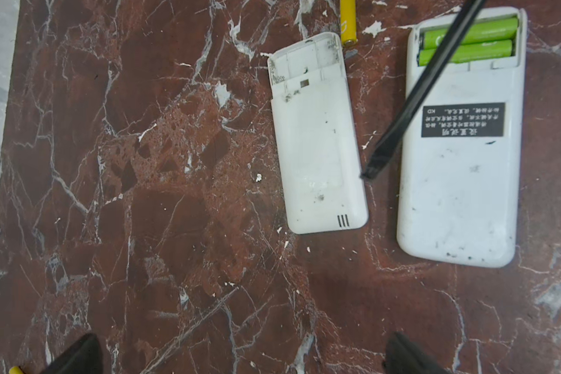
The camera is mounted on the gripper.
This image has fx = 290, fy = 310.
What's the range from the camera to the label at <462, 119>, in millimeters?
159 millimeters
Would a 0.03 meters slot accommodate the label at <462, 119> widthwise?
Yes
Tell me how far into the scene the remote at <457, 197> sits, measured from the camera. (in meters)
0.16 meters
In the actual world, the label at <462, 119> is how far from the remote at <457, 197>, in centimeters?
4 centimeters
